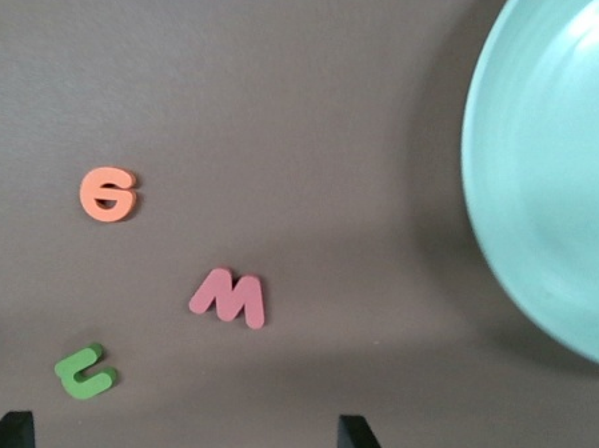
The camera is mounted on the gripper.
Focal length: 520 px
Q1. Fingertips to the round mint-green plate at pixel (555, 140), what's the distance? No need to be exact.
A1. 7 inches

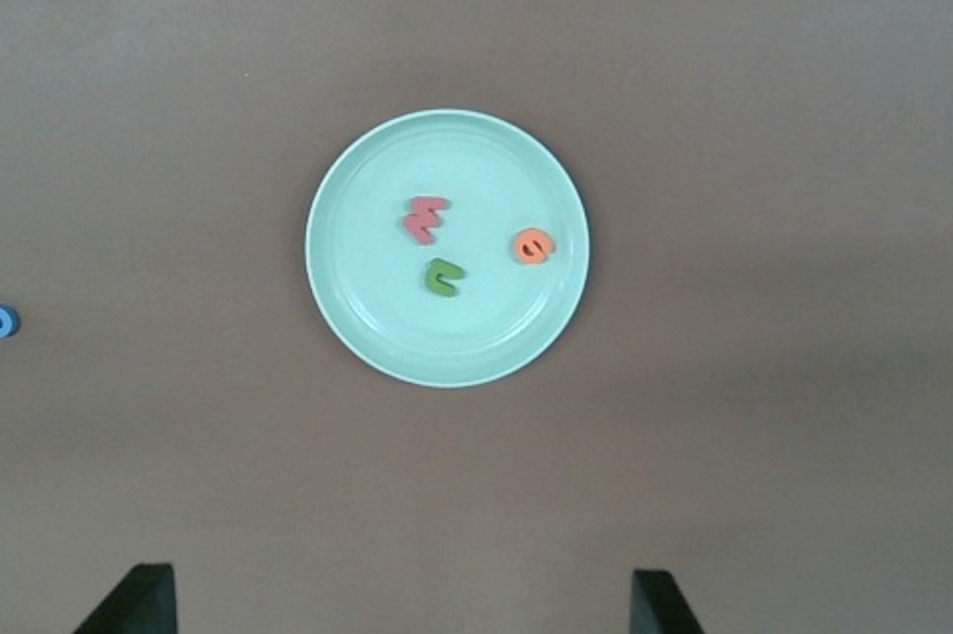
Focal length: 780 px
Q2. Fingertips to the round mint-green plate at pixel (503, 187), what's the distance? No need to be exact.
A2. 16 inches

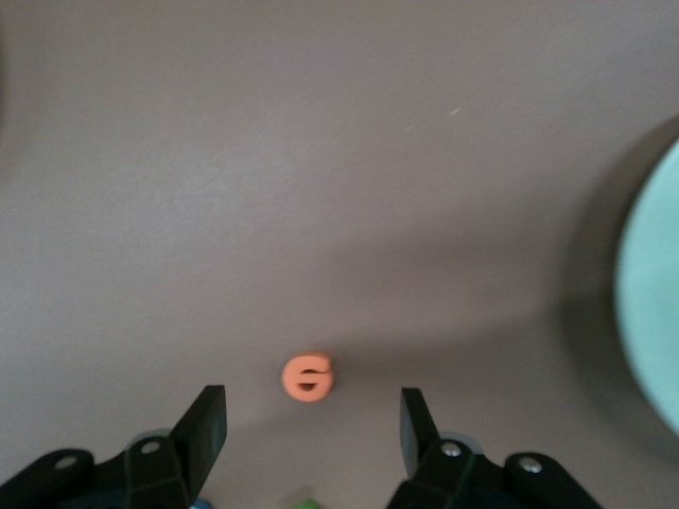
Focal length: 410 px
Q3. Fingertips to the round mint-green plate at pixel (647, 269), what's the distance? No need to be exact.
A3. 7 inches

